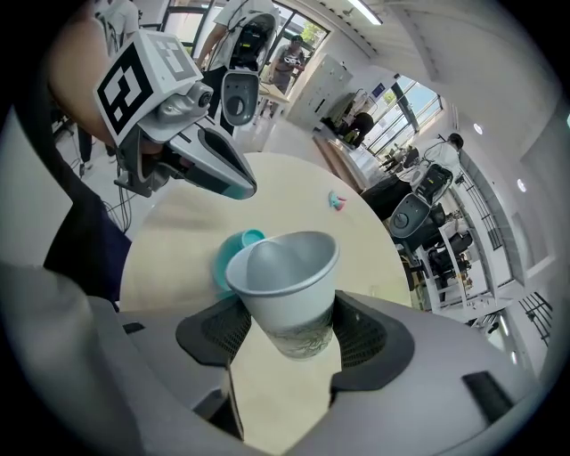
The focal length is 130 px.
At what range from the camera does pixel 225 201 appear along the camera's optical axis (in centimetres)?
27.8

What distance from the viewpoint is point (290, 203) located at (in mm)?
375

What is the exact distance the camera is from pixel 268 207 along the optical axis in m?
0.329

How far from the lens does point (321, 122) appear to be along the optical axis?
336.3 centimetres

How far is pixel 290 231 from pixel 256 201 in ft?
0.366

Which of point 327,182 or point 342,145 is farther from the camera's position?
point 342,145

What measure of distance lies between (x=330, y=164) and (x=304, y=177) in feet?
8.241

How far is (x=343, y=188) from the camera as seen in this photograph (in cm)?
59.6

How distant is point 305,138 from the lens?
9.470ft

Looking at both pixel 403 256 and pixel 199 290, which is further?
pixel 403 256

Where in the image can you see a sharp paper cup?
(289, 286)

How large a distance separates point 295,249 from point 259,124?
300.9cm

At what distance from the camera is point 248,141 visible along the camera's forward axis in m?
1.786

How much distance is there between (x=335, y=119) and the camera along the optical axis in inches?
127.15

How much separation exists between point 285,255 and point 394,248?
0.779 m

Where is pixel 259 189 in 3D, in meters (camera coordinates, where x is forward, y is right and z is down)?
(0.344, -0.083, -0.102)

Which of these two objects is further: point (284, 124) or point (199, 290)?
point (284, 124)

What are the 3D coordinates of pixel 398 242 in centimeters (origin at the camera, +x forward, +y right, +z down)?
(117.9, 112.1, 15.7)
